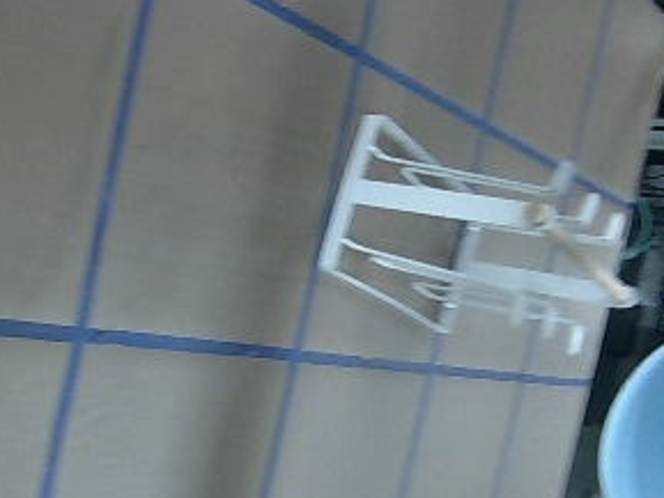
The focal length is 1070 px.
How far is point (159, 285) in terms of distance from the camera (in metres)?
0.700

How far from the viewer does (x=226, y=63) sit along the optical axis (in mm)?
725

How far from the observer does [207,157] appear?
722mm

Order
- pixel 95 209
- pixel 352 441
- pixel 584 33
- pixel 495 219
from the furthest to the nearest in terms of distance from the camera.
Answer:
pixel 584 33, pixel 352 441, pixel 495 219, pixel 95 209

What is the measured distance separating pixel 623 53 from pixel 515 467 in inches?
20.32

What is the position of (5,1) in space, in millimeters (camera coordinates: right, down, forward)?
(-171, -129, 570)

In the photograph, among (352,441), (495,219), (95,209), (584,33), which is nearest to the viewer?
(95,209)

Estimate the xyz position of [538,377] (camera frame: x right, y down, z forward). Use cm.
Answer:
(25.0, 15.6, 129.3)

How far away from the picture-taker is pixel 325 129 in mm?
831

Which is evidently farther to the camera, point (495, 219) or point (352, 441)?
point (352, 441)

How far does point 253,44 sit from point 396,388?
15.21 inches

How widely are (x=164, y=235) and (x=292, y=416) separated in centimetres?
22.8

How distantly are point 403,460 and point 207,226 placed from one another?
406mm

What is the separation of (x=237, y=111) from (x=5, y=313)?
0.750 feet

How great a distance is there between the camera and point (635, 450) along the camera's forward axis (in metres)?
0.451

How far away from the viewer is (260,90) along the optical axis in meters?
0.759

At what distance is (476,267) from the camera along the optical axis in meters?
1.049

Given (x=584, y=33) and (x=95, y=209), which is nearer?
(x=95, y=209)

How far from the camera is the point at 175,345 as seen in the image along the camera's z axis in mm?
723

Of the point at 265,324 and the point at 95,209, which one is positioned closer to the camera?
the point at 95,209

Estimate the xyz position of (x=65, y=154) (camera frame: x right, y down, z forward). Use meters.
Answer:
(-0.153, -0.054, 0.617)

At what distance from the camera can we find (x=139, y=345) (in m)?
0.692

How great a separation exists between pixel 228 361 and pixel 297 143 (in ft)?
0.559
